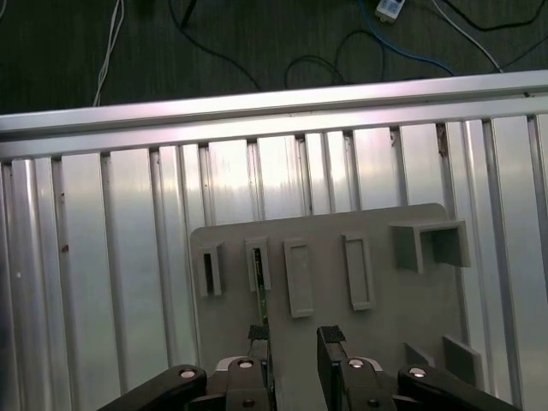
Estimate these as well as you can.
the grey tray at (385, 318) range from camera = 10.6 in
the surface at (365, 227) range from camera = 10.7 in
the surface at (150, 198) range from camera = 10.8 in
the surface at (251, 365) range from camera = 4.4 in
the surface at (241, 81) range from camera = 44.0 in
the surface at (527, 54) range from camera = 45.8 in
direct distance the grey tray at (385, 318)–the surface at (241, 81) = 39.7 in
